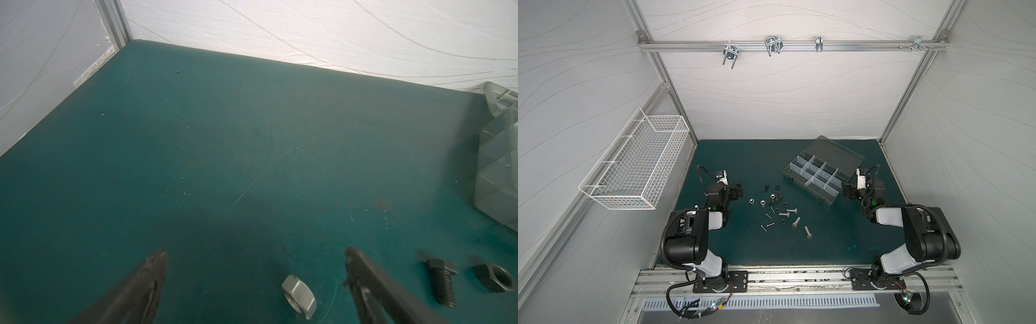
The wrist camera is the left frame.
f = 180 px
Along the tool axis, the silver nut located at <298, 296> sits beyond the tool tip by 11 mm.
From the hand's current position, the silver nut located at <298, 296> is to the right.
